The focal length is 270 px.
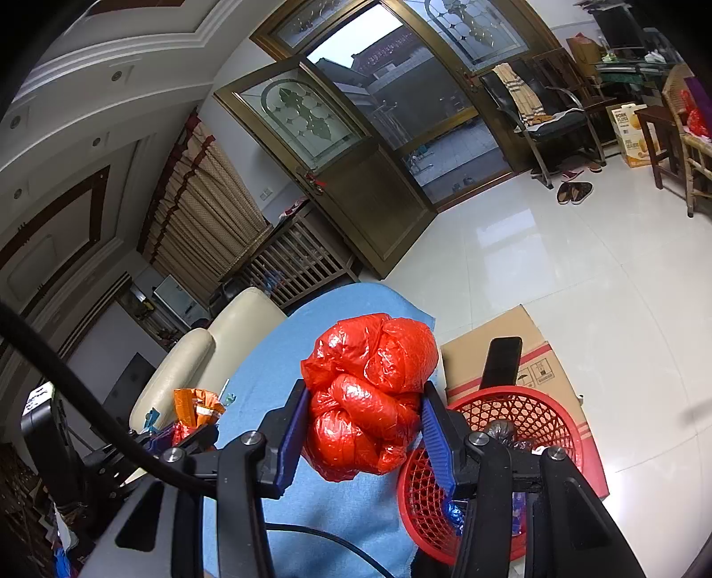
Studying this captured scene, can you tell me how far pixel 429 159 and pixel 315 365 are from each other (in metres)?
2.852

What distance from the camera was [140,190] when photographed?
8.150ft

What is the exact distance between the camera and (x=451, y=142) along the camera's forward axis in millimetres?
2198

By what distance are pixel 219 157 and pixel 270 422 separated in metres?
3.295

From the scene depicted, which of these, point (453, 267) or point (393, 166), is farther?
point (393, 166)

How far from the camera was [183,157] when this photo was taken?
7.826 feet

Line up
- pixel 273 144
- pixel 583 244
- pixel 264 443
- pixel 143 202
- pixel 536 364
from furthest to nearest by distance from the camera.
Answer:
pixel 143 202 > pixel 273 144 > pixel 583 244 > pixel 536 364 > pixel 264 443

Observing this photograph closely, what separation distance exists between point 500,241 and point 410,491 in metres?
1.708

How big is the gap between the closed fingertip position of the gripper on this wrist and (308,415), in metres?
0.034

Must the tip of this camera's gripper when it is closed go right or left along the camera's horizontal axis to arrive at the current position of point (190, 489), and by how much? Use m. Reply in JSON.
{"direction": "left", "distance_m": 0.046}

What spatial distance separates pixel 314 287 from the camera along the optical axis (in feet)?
8.745

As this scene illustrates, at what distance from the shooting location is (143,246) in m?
3.515

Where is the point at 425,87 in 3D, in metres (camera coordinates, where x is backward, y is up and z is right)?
(-1.820, 2.051, 0.597)

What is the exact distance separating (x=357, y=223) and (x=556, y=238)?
4.803 feet

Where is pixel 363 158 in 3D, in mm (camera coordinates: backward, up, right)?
(-2058, 1301, 26)

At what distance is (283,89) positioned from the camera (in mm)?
1631

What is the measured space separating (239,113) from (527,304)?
2.250 m

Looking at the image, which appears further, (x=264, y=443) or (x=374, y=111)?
(x=374, y=111)

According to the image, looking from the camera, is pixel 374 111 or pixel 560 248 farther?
pixel 374 111

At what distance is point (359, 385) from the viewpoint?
102 millimetres

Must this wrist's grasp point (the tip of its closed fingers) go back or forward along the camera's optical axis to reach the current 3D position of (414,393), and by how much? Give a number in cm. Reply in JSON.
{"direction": "back", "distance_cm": 2.3}

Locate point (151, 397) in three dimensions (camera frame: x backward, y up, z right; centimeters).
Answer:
(-78.9, -32.9, -80.1)

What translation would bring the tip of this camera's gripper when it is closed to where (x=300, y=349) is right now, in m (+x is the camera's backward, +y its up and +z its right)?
(-0.640, -0.072, -0.173)

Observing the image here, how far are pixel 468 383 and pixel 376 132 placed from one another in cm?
236.7

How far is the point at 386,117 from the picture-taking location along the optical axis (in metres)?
2.134

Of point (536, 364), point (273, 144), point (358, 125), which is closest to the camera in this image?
point (536, 364)

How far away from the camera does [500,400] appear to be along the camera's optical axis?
33.3 centimetres
